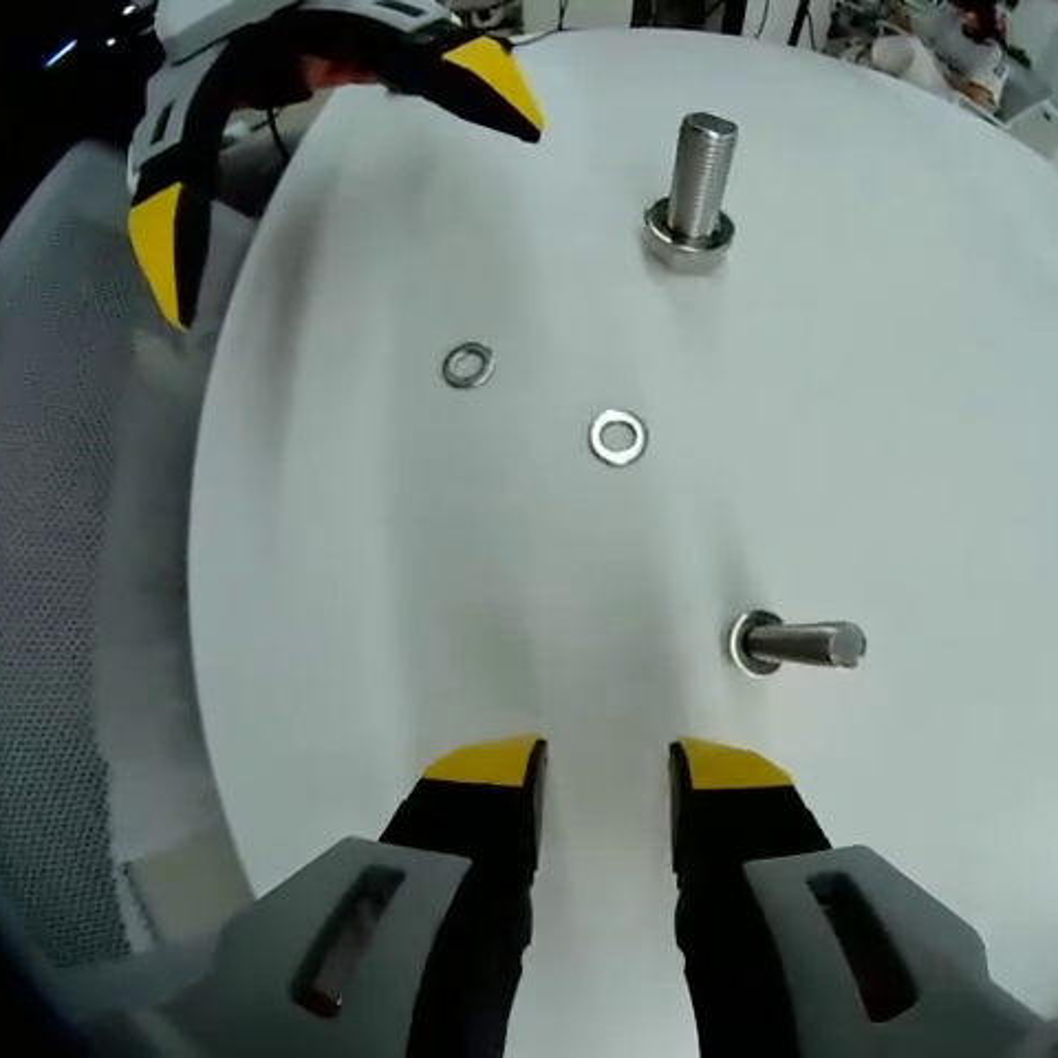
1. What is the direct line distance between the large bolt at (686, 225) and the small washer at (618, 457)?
9.6 centimeters
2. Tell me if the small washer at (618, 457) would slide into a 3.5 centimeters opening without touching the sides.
yes
